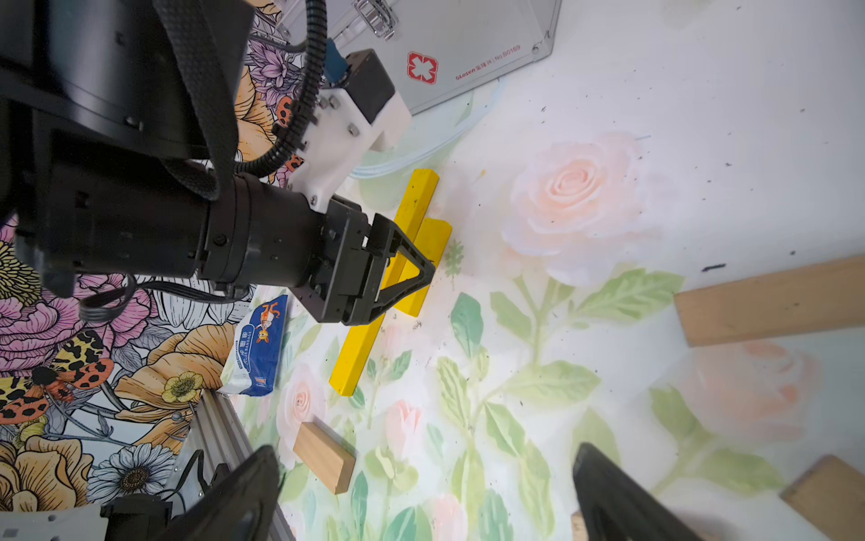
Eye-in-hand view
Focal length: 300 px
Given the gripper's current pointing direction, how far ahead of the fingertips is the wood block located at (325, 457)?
roughly 13.4 cm
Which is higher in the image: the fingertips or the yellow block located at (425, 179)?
the yellow block located at (425, 179)
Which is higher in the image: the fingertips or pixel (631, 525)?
the fingertips
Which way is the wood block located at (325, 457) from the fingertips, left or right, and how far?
10.0 cm to the left
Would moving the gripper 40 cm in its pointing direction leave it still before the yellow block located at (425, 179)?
nope
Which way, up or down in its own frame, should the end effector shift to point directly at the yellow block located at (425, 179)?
up
